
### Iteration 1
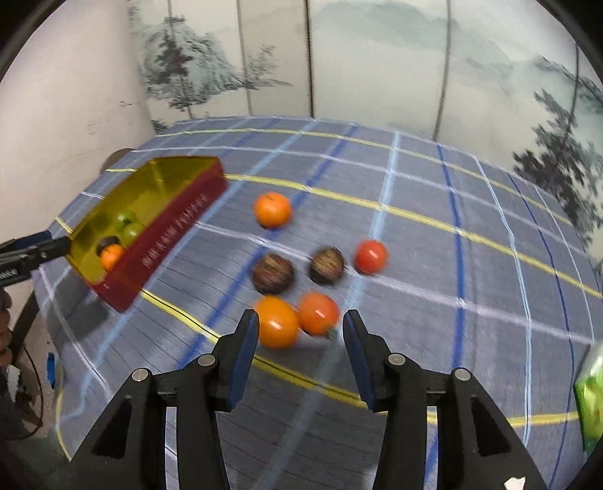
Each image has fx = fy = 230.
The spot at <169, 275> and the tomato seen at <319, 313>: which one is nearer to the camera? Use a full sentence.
Checking the spot at <169, 275> against the tomato seen at <319, 313>, the one with less depth is the tomato seen at <319, 313>.

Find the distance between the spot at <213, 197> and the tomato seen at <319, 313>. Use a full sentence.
The tomato seen at <319, 313> lies at a distance from the spot at <213, 197> of about 22.3 centimetres.

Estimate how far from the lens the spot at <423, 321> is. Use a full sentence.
In camera coordinates, the spot at <423, 321> has a depth of 17.5 centimetres.

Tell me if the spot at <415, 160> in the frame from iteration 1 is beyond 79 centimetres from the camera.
No


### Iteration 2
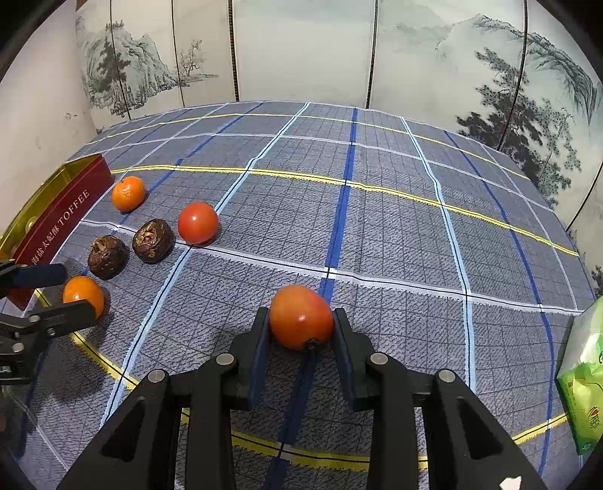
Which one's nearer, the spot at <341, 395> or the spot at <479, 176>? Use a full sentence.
Between the spot at <479, 176> and the spot at <341, 395>, the nearer to the camera turns out to be the spot at <341, 395>.


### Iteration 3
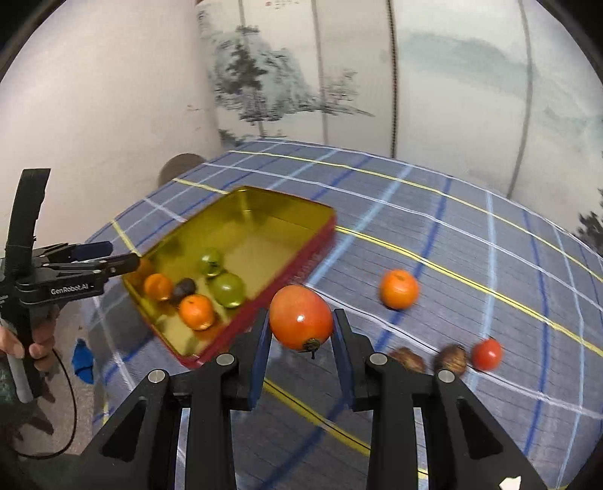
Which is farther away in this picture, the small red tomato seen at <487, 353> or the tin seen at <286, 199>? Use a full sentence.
Of the small red tomato seen at <487, 353> and the tin seen at <286, 199>, the more remote from the camera is the tin.

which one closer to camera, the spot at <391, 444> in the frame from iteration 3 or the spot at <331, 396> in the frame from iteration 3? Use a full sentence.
Of the two, the spot at <391, 444> in the frame from iteration 3 and the spot at <331, 396> in the frame from iteration 3, the one nearest the camera is the spot at <391, 444> in the frame from iteration 3.

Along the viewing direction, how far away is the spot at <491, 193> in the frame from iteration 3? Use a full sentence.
The depth of the spot at <491, 193> in the frame from iteration 3 is 38.4 centimetres.

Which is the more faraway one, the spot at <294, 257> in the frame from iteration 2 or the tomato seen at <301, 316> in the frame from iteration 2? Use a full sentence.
Comparing the spot at <294, 257> in the frame from iteration 2 with the tomato seen at <301, 316> in the frame from iteration 2, the object at greater depth is the spot at <294, 257> in the frame from iteration 2.

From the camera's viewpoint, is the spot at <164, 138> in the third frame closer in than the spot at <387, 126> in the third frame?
No

